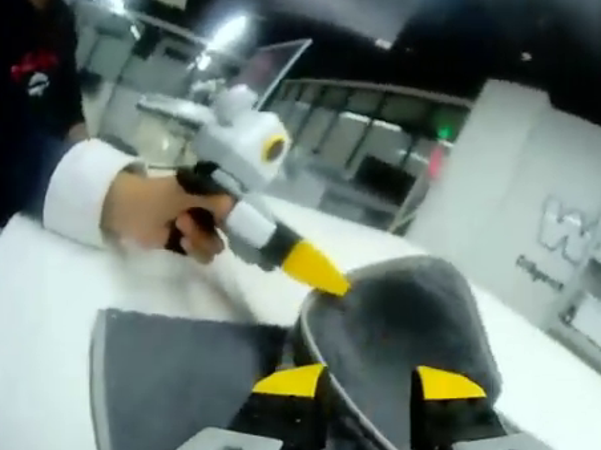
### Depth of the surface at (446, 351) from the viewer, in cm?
16.9cm

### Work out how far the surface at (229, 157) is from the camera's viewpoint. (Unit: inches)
8.5in

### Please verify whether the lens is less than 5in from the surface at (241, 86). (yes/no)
no

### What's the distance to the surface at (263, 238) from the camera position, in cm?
19.2cm

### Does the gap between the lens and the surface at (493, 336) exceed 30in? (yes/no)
no

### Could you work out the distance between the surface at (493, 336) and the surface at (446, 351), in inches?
16.7in

